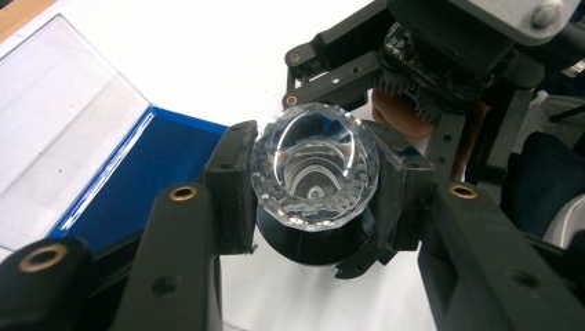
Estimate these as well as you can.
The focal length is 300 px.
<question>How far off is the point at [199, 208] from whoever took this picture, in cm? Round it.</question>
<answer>7</answer>
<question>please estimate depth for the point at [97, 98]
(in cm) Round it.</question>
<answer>28</answer>
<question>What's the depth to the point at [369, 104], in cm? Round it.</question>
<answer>26</answer>
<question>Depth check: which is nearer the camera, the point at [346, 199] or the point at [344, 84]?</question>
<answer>point at [346, 199]</answer>
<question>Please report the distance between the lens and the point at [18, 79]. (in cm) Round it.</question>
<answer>22</answer>
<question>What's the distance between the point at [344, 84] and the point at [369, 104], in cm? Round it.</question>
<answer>13</answer>
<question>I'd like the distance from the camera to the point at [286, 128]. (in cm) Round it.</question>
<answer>10</answer>
